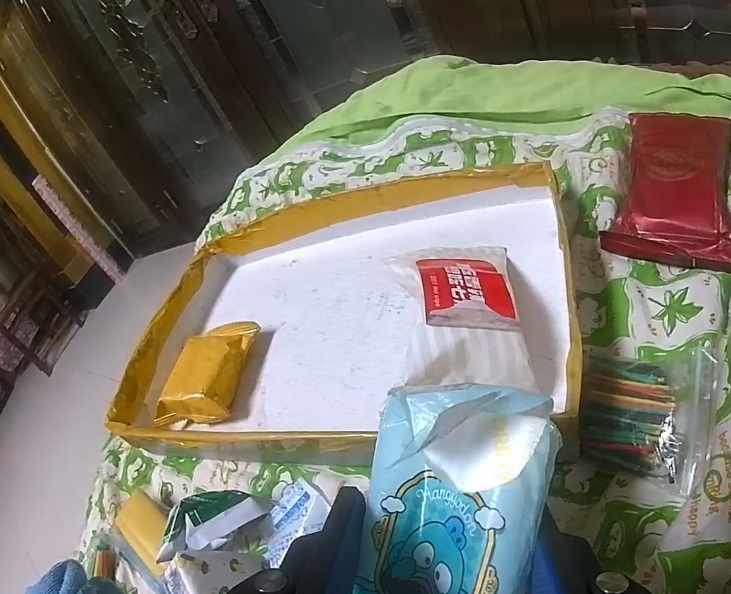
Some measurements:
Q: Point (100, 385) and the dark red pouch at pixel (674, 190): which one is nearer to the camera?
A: It looks like the dark red pouch at pixel (674, 190) is nearer.
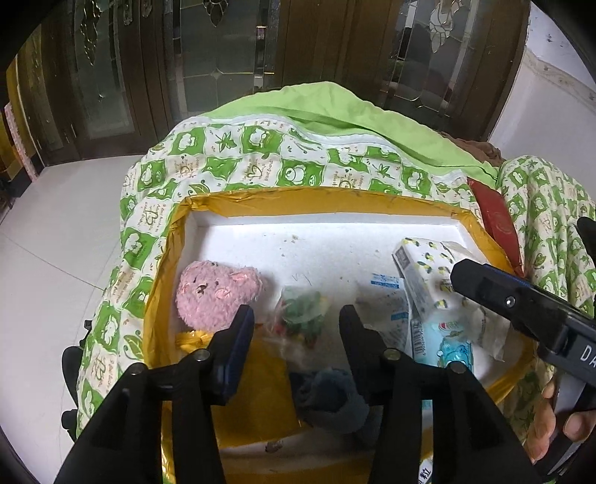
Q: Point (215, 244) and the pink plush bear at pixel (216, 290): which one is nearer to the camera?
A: It looks like the pink plush bear at pixel (216, 290) is nearer.
